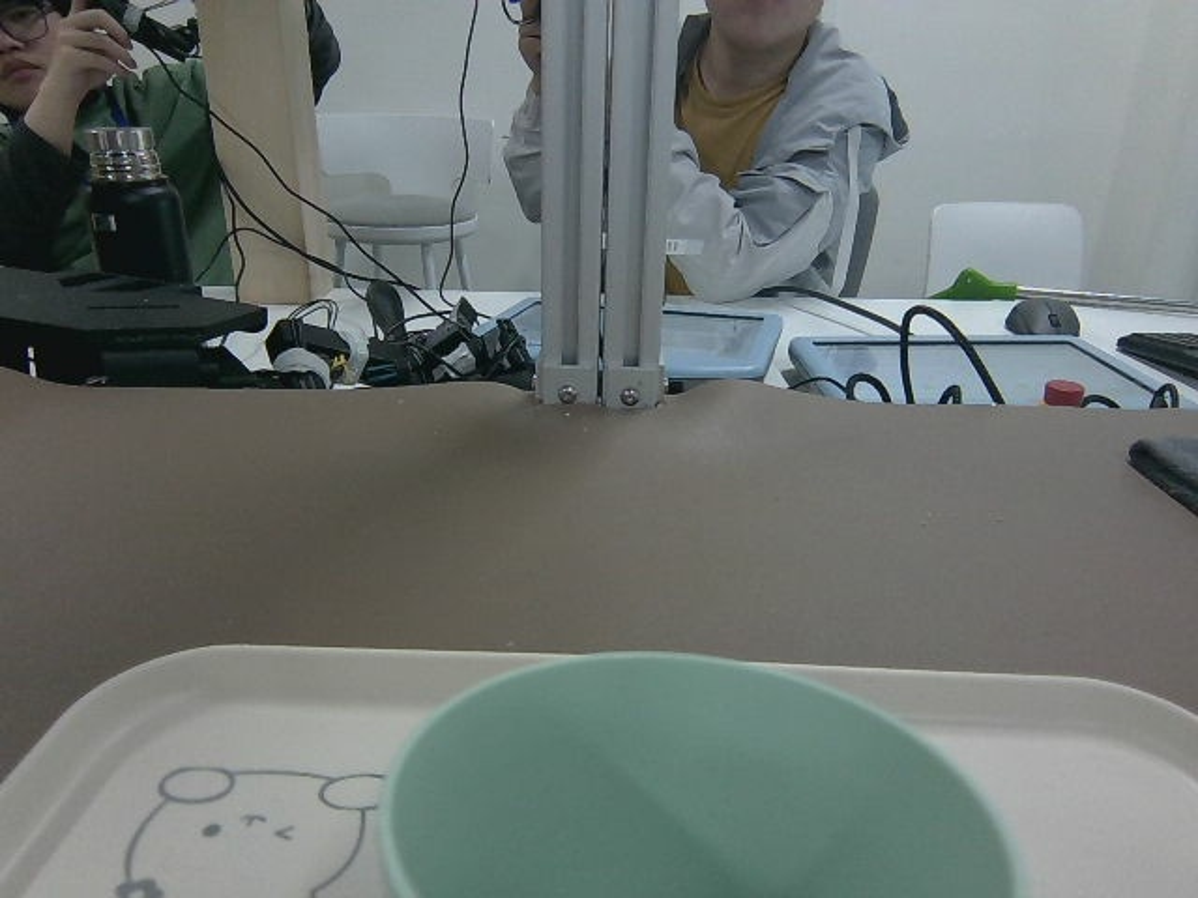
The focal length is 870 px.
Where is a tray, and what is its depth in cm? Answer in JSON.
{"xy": [218, 771], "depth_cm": 22.6}
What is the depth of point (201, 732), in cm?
24.0
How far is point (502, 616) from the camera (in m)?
0.296
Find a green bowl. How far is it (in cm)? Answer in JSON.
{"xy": [633, 775], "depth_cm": 18.6}
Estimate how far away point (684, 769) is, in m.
0.186
